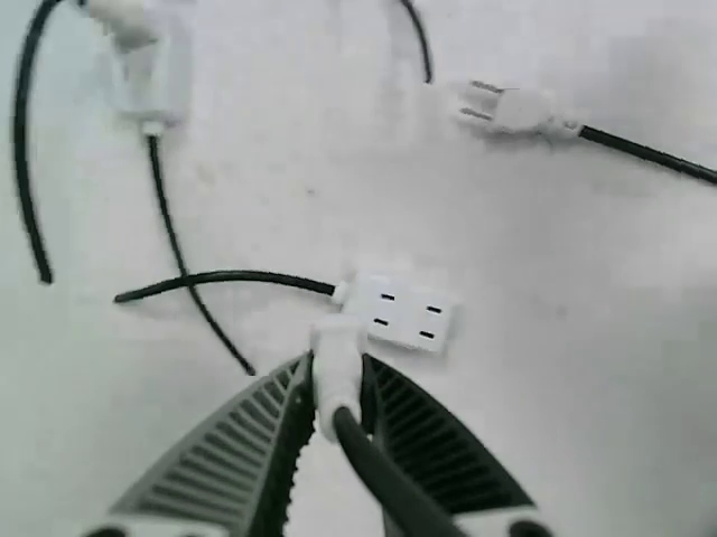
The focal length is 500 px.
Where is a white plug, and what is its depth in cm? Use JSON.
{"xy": [519, 111], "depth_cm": 23.4}
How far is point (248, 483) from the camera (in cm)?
8.5
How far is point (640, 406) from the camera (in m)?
0.239
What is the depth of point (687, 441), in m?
0.237
